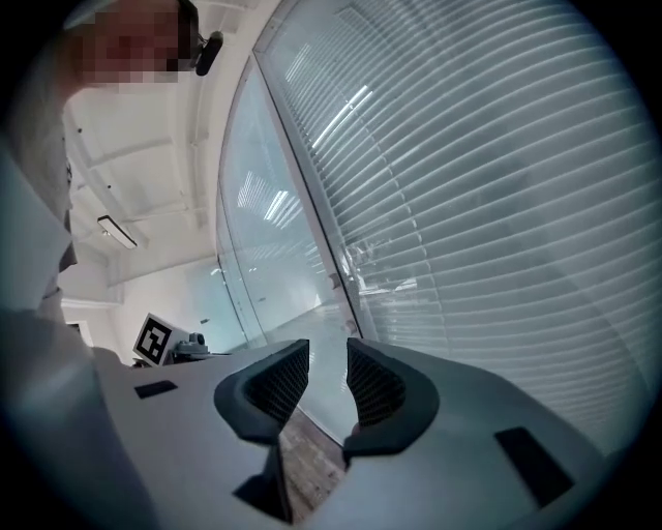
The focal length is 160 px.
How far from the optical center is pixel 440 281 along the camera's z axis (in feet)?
0.68

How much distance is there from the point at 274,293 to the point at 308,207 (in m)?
0.49

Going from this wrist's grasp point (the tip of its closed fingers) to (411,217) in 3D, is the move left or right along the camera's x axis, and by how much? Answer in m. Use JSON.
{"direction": "right", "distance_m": 0.133}

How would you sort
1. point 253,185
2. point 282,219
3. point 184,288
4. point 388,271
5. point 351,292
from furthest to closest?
point 184,288, point 253,185, point 282,219, point 351,292, point 388,271

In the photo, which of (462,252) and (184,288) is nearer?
(462,252)

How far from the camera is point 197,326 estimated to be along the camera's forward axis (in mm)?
2946

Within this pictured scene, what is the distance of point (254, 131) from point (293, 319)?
77.8cm

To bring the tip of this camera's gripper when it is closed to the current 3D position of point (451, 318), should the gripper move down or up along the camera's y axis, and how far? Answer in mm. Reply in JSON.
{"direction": "down", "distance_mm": 34}

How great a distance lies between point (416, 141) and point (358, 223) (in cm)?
17.0

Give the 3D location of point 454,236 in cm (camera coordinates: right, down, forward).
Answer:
(17.1, -3.6, 17.8)

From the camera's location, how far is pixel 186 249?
127.63 inches

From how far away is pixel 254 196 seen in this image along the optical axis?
0.59 meters

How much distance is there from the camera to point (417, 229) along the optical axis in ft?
0.71

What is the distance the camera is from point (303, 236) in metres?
0.41

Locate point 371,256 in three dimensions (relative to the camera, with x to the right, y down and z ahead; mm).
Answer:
(82, -13, 292)

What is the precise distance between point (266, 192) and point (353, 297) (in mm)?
463

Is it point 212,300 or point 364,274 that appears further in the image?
point 212,300

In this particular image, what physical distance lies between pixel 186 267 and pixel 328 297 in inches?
179.48

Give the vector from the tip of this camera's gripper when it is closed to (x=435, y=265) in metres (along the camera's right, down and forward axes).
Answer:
(0.168, -0.049, 0.101)

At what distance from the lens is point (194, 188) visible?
2.30 m

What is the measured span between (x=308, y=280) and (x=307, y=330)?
0.22 m

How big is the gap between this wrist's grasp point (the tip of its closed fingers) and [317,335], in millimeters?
434

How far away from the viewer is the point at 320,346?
0.50 m

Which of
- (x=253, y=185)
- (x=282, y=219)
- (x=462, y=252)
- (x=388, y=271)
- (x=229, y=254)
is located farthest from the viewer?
(x=229, y=254)

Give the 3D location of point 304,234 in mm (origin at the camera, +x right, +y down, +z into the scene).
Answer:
(-65, -75, 404)

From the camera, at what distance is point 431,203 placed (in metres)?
0.19
